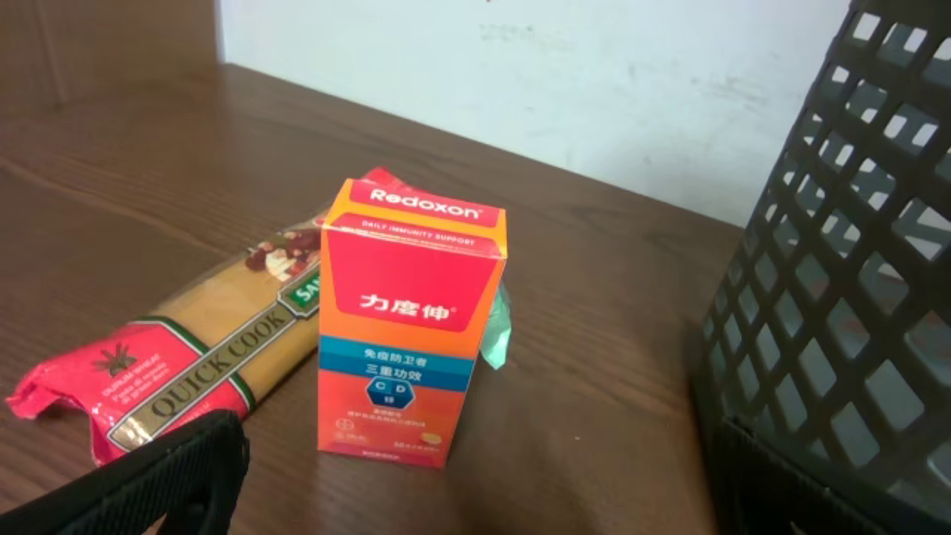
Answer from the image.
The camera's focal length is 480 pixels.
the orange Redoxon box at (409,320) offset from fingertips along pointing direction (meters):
0.096
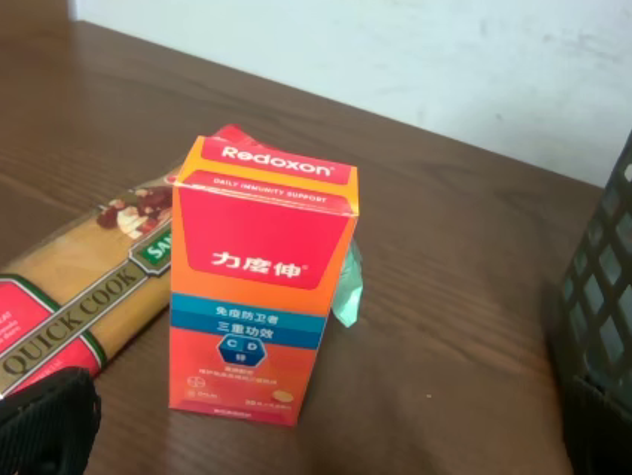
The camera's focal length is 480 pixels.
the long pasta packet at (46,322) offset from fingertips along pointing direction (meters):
0.127
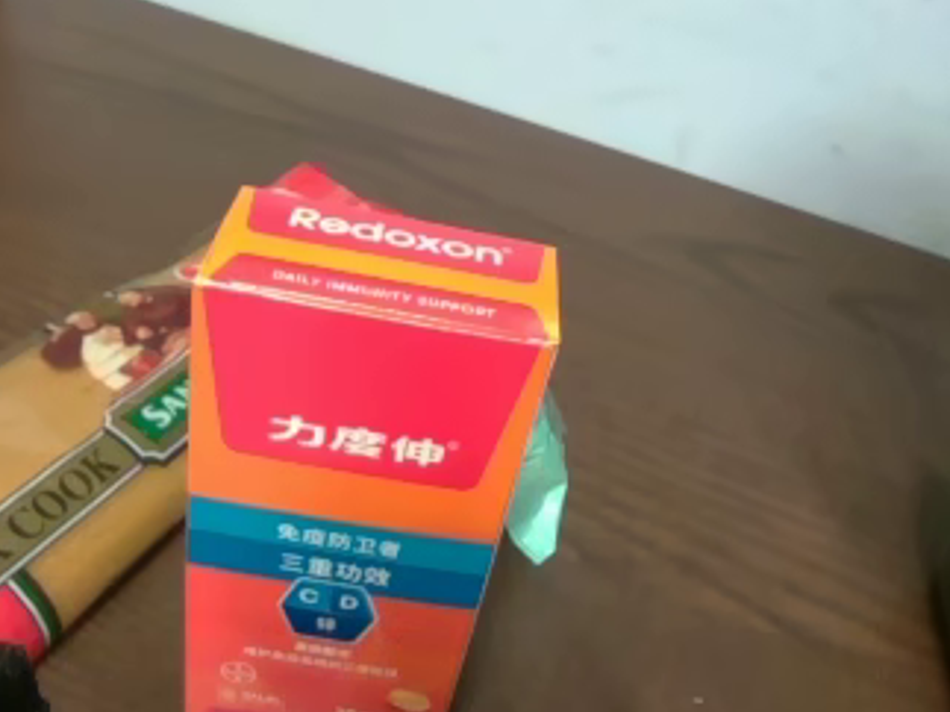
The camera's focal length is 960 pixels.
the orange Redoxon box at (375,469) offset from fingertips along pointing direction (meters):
0.096
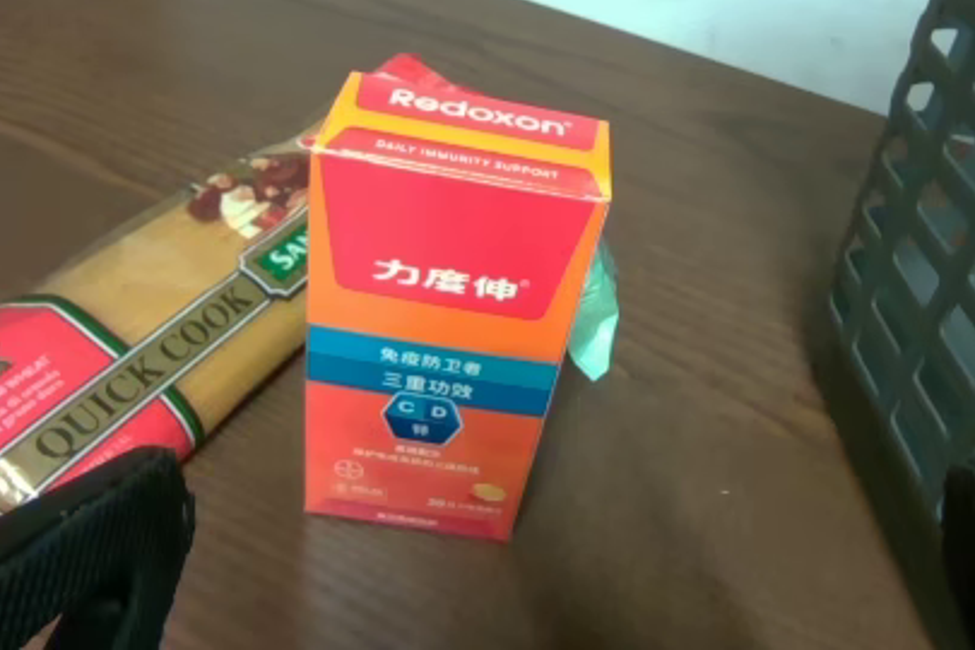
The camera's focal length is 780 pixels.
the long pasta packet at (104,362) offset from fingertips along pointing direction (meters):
0.130
